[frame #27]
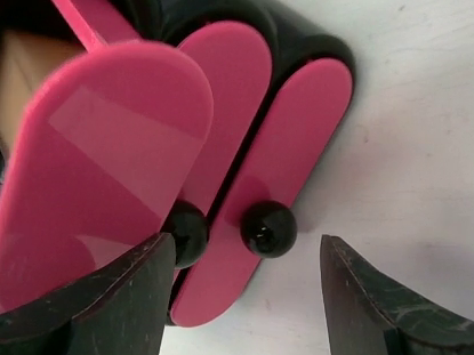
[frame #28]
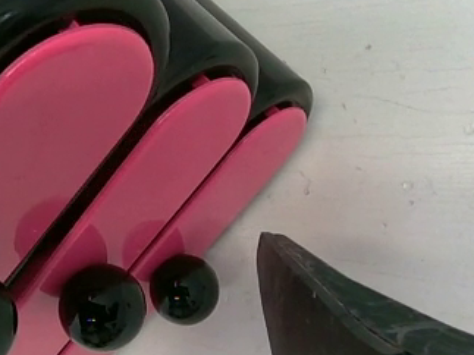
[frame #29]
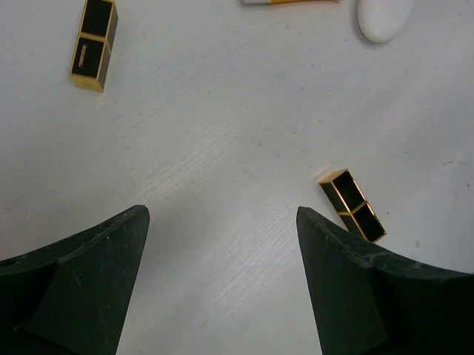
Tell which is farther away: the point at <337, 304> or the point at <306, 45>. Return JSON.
{"answer": "point at <306, 45>"}

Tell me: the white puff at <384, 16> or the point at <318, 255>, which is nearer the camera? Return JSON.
{"answer": "point at <318, 255>"}

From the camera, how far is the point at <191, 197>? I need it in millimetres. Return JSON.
{"answer_mm": 263}

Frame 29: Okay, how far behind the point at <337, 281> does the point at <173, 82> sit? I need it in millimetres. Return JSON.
{"answer_mm": 179}

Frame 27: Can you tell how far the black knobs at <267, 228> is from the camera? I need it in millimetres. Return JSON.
{"answer_mm": 226}

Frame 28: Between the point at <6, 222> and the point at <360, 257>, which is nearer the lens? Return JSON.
{"answer": "point at <6, 222>"}

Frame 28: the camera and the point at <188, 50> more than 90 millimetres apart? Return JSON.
{"answer": true}

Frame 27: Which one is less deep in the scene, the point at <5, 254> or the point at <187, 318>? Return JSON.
{"answer": "point at <5, 254>"}

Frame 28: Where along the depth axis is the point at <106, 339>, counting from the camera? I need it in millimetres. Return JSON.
{"answer_mm": 193}

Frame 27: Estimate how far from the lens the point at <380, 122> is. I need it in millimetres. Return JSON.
{"answer_mm": 226}

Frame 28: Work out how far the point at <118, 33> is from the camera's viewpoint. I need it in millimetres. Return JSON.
{"answer_mm": 129}

